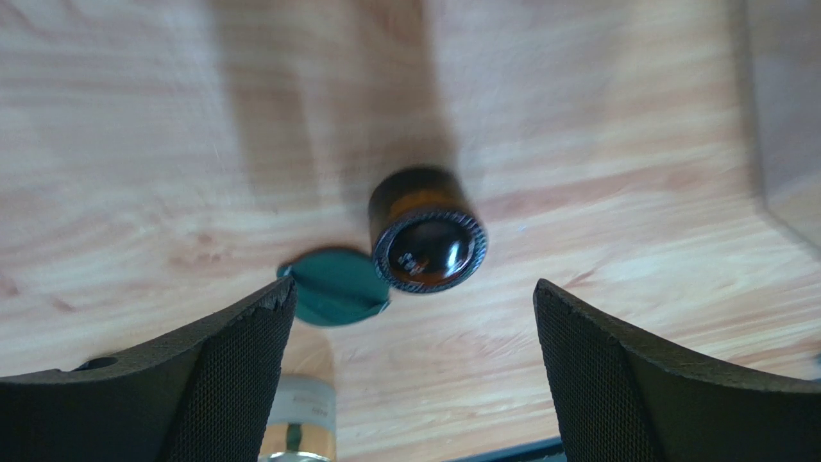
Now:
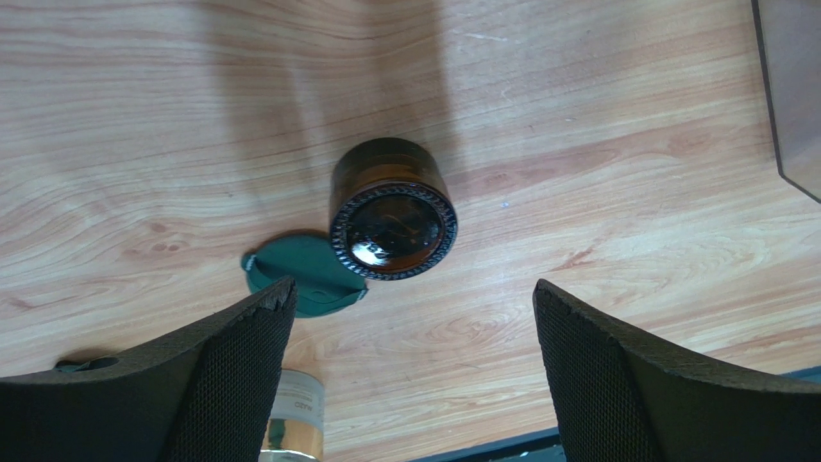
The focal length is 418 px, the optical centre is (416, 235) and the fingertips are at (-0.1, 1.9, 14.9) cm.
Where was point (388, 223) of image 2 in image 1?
[426, 242]
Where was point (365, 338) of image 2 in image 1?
[381, 348]
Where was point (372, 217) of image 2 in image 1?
[413, 237]
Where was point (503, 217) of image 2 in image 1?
[518, 240]
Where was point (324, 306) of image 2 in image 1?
[350, 316]
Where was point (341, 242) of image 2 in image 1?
[384, 258]
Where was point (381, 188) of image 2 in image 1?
[423, 211]
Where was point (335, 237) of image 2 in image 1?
[379, 253]
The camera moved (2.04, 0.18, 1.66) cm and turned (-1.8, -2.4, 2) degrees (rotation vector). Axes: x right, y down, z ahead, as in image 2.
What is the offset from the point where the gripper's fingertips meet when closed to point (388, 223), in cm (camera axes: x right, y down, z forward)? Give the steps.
Same point in image 1: (426, 242)
Lens distortion: small
Without the rotation = (426, 242) rotated by (1.8, 2.4, -2) degrees = (444, 228)
Disparity in x = 444 - 388 = 56 px
Pixels from centre = 444 - 416 = 28 px
Depth = (focal length * move right - pixels from centre * move ahead) / disparity = (418 * 2.04 - 28 * 1.66) / 56 = (852.72 - 46.48) / 56 = 806.24 / 56 = 14.4 cm
Right of the camera = (x - centre x) * depth / focal length = (388 - 416) * 14.4 / 418 = -1.0 cm
Down from the camera = (y - centre y) * depth / focal length = (223 - 235) * 14.4 / 418 = -0.4 cm
From the fingertips = (right, down, depth) - fingertips = (-1.0, -0.4, 14.4) - (-0.1, 1.9, 14.9) = (-0.9, -2.3, -0.5) cm
Would the fingertips close on that exact spot? no
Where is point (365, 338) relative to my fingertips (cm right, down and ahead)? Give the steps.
Same point in image 1: (381, 348)
Lens distortion: small
Without the rotation = (381, 348) rotated by (1.8, 2.4, -2) degrees = (402, 335)
Disparity in x = 402 - 365 = 37 px
Pixels from centre = 402 - 416 = -14 px
Depth = (focal length * move right - pixels from centre * move ahead) / disparity = (418 * 2.04 - (-14) * 1.66) / 37 = (852.72 - (-23.24)) / 37 = 875.96 / 37 = 23.7 cm
Right of the camera = (x - centre x) * depth / focal length = (365 - 416) * 23.7 / 418 = -2.9 cm
Down from the camera = (y - centre y) * depth / focal length = (338 - 235) * 23.7 / 418 = 5.8 cm
From the fingertips = (right, down, depth) - fingertips = (-2.9, 5.8, 23.7) - (-0.1, 1.9, 14.9) = (-2.8, 3.9, 8.8) cm
Would the fingertips close on that exact spot? no
